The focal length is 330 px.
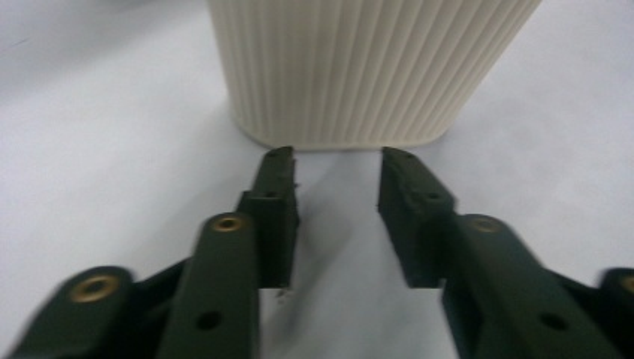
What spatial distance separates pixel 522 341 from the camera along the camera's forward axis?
4.8 cm

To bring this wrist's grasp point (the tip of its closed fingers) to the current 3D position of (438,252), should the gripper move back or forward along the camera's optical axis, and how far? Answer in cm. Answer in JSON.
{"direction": "back", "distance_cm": 3.2}

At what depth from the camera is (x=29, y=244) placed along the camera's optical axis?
111 millimetres

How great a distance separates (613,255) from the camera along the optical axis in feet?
0.416

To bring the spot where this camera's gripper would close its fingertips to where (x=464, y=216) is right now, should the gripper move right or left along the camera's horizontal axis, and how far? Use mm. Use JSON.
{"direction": "right", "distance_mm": 25}

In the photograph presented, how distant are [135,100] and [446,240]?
135 millimetres

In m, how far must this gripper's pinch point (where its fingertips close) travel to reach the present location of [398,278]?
0.039

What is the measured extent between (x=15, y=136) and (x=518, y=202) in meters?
0.204

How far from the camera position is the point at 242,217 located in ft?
0.248

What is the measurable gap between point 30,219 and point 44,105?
5.1cm

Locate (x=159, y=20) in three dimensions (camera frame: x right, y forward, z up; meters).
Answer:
(-0.079, 0.161, 0.080)

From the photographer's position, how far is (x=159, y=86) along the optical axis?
5.67 inches

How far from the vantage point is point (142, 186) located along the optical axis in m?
0.123

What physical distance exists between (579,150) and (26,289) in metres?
0.225

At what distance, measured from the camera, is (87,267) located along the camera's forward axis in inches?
4.32

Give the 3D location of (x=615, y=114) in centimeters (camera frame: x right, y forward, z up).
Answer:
(14.7, 15.9, 3.2)

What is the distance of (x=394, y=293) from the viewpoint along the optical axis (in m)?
0.114

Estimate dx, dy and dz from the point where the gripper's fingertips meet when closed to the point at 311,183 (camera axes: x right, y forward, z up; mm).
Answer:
(-12, 18, 1)

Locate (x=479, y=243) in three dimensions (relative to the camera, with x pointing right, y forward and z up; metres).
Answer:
(0.034, 0.068, -0.013)

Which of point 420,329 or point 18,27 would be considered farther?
point 18,27

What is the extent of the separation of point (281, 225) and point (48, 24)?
0.165m

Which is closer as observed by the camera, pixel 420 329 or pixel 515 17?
pixel 515 17

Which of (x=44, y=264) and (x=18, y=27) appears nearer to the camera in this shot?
(x=44, y=264)

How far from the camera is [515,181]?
137 mm

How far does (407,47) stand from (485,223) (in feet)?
0.176

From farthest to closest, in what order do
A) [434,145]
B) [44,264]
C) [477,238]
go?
1. [434,145]
2. [44,264]
3. [477,238]

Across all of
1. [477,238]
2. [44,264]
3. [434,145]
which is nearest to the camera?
[477,238]
